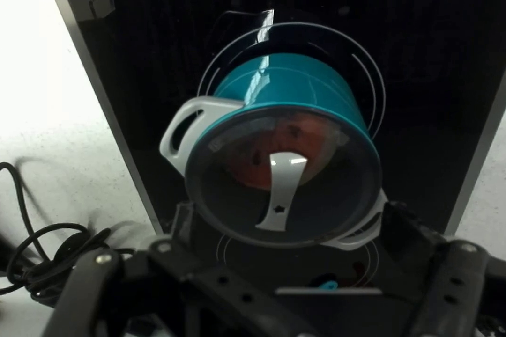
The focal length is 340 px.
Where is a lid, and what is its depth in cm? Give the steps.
Pixel: (285, 173)
Endpoints: (185, 178), (380, 173)
Size in the image = sqrt((380 - 185)^2 + (178 - 173)^2) = 195 px
Actual size: about 11.0 cm
Depth = focal length * actual size / size in the image = 340 * 11.0 / 195 = 19.2 cm
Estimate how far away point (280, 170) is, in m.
0.182
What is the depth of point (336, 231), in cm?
21.3
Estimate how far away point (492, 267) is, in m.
0.111
